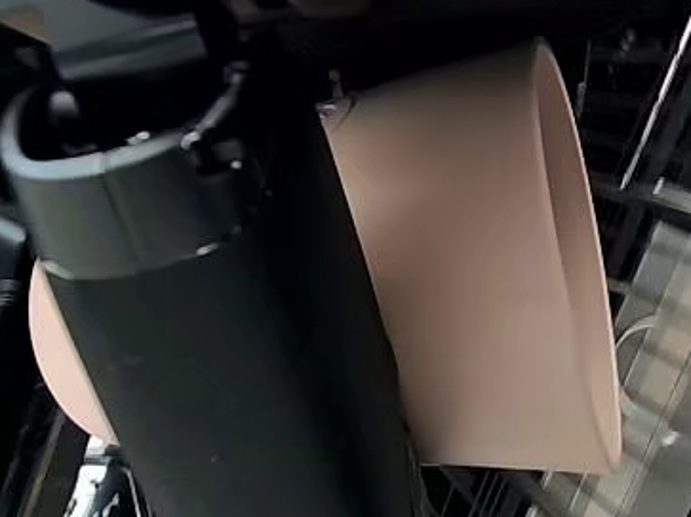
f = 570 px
Input: Give me the depth of the spot at column 54, row 234. (Unit: millimeters) Use a full sentence.
Output: The camera is separated from the spot at column 54, row 234 by 62 millimeters.
Input: I need the actual distance from the spot at column 132, row 339 to the spot at column 54, row 234, not the on-screen one. (Unit: millimeters) Use a full sentence.
Output: distance from the spot at column 132, row 339 to the spot at column 54, row 234 is roughly 14 millimeters
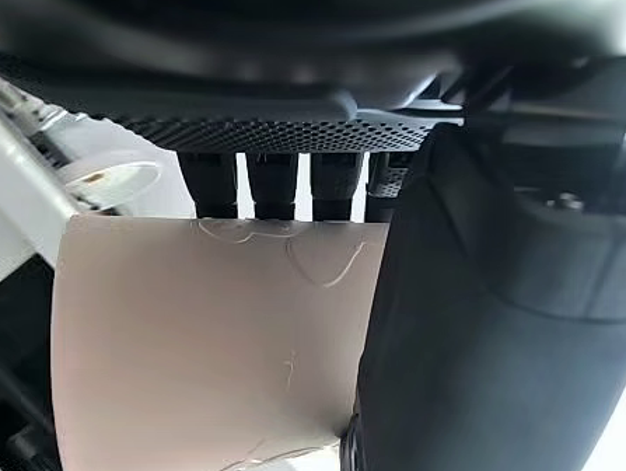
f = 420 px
Input: Give me the depth of the spot at column 580, row 358. (Unit: millimeters) Use a full sentence.
Output: The camera is separated from the spot at column 580, row 358 by 64 millimeters.
Input: I need the actual distance from the spot at column 70, row 320 to the spot at column 186, row 318, not the on-screen one. (Unit: millimeters) Use a full sentence.
Output: distance from the spot at column 70, row 320 to the spot at column 186, row 318 is roughly 29 millimeters
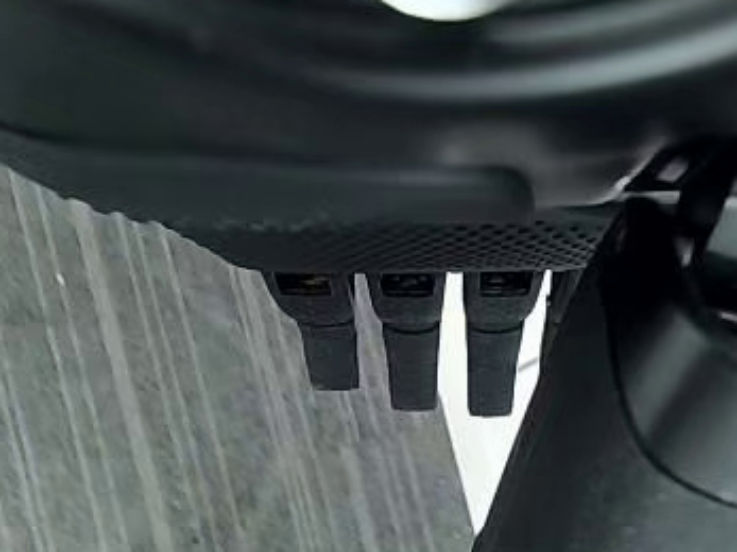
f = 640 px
Input: Give me the depth of the spot at column 49, row 478. (Unit: millimeters) Use a full sentence.
Output: The camera is separated from the spot at column 49, row 478 by 562 millimeters.
Input: I need the actual distance from the spot at column 49, row 478 to the spot at column 381, row 516, not the on-screen one. (Unit: millimeters) Use a full sentence.
Output: distance from the spot at column 49, row 478 to the spot at column 381, row 516 is roughly 284 millimeters
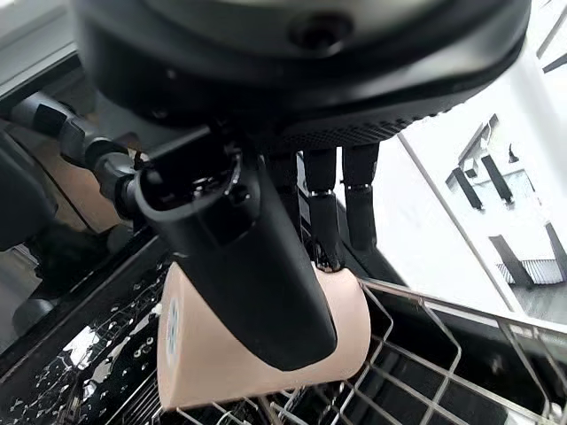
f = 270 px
Input: Give me the depth of the spot at column 251, row 260. (Unit: millimeters) Use a full sentence.
Output: The camera is separated from the spot at column 251, row 260 by 65 millimeters.
Input: I need the actual distance from the spot at column 331, row 145 to the spot at column 319, row 47, not the on-screen one. (Unit: millimeters) Use a full sentence.
Output: distance from the spot at column 331, row 145 to the spot at column 319, row 47 is roughly 40 millimeters
